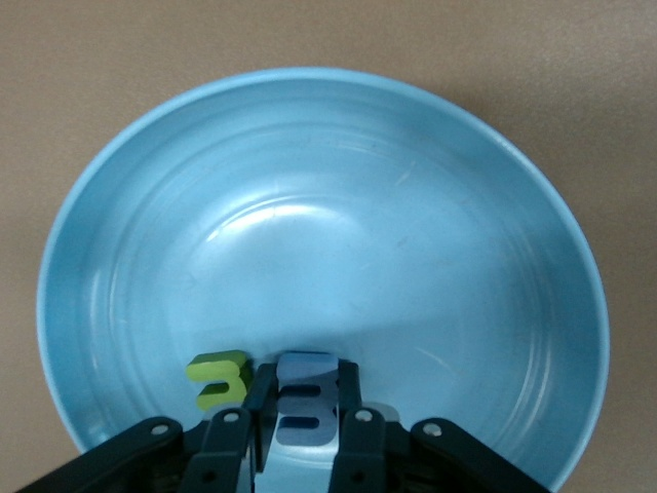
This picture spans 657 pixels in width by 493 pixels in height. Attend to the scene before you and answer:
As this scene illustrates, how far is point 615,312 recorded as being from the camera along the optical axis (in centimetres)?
15.1

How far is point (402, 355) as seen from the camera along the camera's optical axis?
0.16 metres

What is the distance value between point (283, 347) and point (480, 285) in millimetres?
82

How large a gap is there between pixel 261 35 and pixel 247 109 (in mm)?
31

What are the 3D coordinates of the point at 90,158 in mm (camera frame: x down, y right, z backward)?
(-36, -95, -155)

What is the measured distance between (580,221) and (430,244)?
5.5cm

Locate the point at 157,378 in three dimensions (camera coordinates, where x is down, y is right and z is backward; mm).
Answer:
(55, -75, -171)

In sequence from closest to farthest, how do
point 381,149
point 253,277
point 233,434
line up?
1. point 233,434
2. point 381,149
3. point 253,277

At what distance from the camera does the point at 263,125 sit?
0.14 metres

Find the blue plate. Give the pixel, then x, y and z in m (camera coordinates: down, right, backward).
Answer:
[493, 225], at (-0.009, 0.056, -0.139)

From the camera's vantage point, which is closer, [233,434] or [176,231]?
[233,434]

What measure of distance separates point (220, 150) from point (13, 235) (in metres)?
0.10

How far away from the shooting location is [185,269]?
0.16 m

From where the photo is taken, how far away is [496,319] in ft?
0.49

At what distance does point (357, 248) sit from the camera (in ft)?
0.49

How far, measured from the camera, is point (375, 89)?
115 millimetres

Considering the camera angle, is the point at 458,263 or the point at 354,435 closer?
the point at 354,435

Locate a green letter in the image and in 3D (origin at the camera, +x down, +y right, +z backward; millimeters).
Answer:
(220, 378), at (52, -45, -161)

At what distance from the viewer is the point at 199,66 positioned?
0.469 ft
